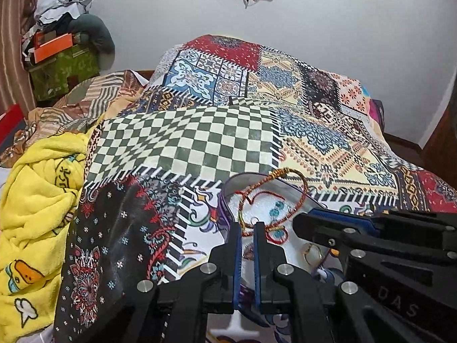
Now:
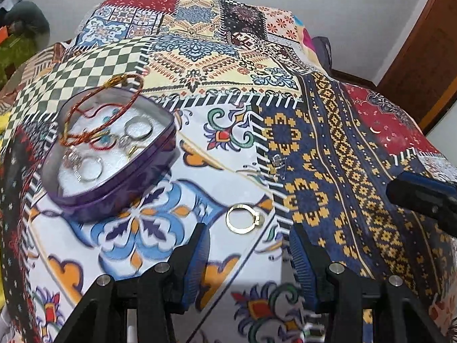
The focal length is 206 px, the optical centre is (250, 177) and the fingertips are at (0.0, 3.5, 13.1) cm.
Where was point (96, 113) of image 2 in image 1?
[255, 199]
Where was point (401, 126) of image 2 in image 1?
out of view
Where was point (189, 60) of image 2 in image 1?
[319, 153]
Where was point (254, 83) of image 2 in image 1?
[370, 183]
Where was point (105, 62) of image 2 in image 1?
[236, 133]
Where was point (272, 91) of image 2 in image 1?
[381, 191]
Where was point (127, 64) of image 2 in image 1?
[261, 142]
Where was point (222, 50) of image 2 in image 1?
[338, 142]
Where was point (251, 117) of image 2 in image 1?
[370, 215]
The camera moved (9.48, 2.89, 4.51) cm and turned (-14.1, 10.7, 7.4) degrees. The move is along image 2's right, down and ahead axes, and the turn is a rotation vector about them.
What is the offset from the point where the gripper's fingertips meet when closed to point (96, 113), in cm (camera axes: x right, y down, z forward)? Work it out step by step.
Same point in image 1: (255, 199)
Lens distortion: too large to triangulate
Estimated depth ~ 12.2 cm
Right of the camera ~ -12.0 cm
Down from the camera ~ -4.9 cm
From the fingertips = (right, down, depth) - fingertips = (-12.0, -4.9, 12.2) - (0.0, 3.5, 13.1) = (-12.0, -8.4, -0.9) cm
Between the fingers? no
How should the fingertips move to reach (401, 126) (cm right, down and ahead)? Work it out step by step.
Same point in image 1: out of view, so can't triangulate
Estimated depth ~ 21.5 cm
Right of the camera ~ 20.2 cm
Down from the camera ~ -6.7 cm
From the fingertips = (right, down, depth) - fingertips = (20.2, -6.7, 21.5) - (0.0, 3.5, 13.1) = (20.2, -10.2, 8.4) cm
Between the fingers? no
